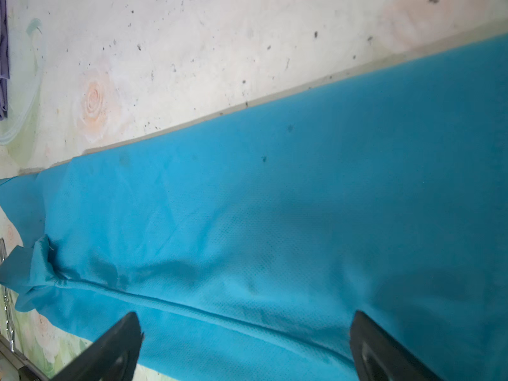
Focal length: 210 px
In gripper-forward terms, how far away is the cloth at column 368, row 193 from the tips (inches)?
1.2 in or so.

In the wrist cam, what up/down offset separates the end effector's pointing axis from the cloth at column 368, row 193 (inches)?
Move 1.7 in up.

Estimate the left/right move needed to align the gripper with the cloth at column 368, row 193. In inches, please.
Estimate: 2.4 in right.

